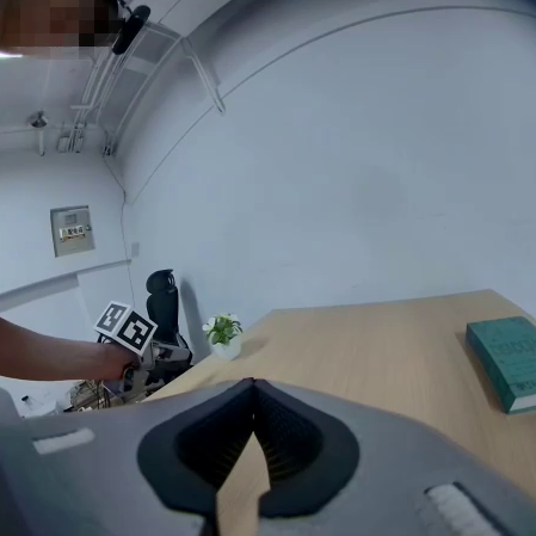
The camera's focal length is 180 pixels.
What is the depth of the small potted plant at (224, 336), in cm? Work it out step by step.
Real span ~ 10.1 cm
Endpoints: (211, 343), (241, 328)
Apparent span = sqrt((241 - 211)**2 + (343 - 328)**2) = 34 px
Distance from the camera = focal length * real span / apparent span = 180 * 10.1 / 34 = 53.5 cm
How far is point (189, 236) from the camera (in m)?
1.271
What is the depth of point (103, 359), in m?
0.250
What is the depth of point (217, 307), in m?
1.308
